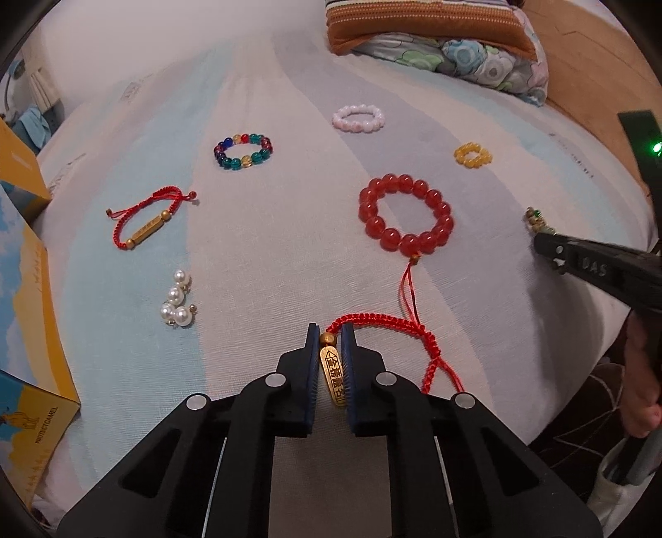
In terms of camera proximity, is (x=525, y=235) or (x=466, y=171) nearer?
(x=525, y=235)

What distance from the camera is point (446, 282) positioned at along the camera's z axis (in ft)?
0.497

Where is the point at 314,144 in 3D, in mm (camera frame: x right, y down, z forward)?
(-14, -124, 226)

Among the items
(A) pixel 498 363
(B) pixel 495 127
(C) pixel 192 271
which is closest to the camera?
(A) pixel 498 363

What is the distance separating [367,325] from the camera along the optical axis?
135mm

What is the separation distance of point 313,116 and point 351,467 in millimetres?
329

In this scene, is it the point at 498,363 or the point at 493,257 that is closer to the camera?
the point at 498,363

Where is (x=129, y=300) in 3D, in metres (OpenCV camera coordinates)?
(-0.137, 0.020, 0.136)

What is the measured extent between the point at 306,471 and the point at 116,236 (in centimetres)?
21.8

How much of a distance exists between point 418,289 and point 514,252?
0.331 ft

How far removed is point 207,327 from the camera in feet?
0.430

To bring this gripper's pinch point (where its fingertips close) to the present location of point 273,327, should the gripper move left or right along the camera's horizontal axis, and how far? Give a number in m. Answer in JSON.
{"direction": "left", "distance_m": 0.029}

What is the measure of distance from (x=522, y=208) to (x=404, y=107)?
22.2cm

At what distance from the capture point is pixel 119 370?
0.111 m

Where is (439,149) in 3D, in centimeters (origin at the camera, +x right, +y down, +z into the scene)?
(12.0, -13.3, 23.5)

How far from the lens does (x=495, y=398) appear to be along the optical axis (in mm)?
111

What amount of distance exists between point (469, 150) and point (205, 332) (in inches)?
12.29

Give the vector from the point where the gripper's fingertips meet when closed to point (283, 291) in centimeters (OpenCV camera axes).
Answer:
(-2.6, -2.4, 1.4)

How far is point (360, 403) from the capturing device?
0.232 ft

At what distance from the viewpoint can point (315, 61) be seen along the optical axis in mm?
510

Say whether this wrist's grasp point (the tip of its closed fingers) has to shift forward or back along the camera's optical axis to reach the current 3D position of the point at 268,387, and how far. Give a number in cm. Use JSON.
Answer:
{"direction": "back", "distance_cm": 5.7}

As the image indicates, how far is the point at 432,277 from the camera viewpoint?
153 mm

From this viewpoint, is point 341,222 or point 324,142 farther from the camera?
point 324,142

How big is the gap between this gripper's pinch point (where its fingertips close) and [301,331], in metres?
0.015

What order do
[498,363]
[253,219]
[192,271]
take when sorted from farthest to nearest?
[253,219], [192,271], [498,363]

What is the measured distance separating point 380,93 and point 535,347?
0.410 metres

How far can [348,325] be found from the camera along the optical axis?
12.0 cm
